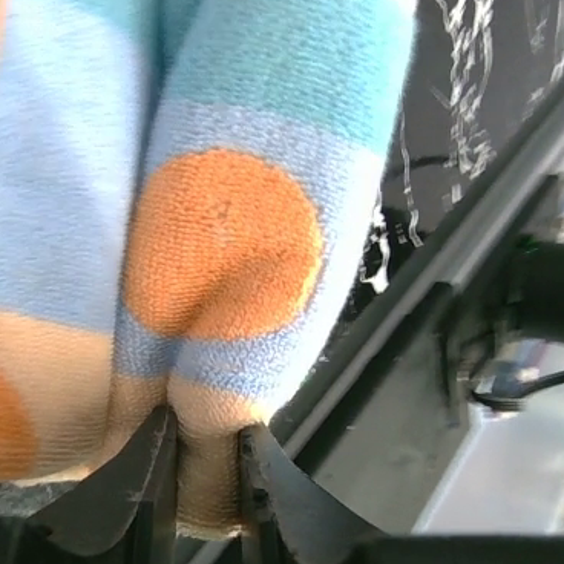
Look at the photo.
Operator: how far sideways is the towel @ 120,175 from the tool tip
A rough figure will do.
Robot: Left 2 cm.
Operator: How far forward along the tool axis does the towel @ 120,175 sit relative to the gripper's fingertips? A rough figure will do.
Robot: About 2 cm.
